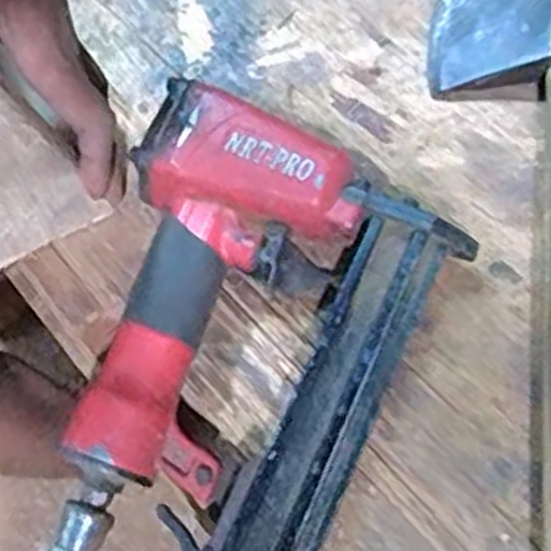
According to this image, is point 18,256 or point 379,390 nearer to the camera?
point 379,390

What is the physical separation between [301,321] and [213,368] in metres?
0.051

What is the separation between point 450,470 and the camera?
1.397 feet

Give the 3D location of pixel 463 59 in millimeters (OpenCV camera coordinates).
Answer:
(104, -119, 492)

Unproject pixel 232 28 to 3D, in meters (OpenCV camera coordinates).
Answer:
(-0.026, -0.149, 0.534)

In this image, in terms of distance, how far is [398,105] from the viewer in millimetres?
496

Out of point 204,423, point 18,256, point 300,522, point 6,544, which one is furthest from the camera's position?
point 6,544

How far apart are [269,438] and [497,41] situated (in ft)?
0.806

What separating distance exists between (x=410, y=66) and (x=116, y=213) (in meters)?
0.185

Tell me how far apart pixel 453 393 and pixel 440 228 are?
3.17 inches

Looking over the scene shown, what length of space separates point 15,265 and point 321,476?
0.226 meters

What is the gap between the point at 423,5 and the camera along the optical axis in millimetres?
516

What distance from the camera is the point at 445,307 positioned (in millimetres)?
453

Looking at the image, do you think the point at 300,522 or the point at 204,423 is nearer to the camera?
the point at 300,522

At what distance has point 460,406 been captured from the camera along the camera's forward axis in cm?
43.5

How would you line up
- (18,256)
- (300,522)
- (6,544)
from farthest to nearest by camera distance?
(6,544), (18,256), (300,522)

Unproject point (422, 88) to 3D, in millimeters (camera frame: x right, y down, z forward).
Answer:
(82, -104, 498)

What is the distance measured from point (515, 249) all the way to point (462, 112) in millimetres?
85

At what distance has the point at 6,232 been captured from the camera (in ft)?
1.581

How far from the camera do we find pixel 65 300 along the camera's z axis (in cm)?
49.5

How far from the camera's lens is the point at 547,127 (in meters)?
0.462

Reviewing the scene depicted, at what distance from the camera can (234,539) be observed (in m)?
0.406

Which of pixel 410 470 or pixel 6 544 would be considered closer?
pixel 410 470
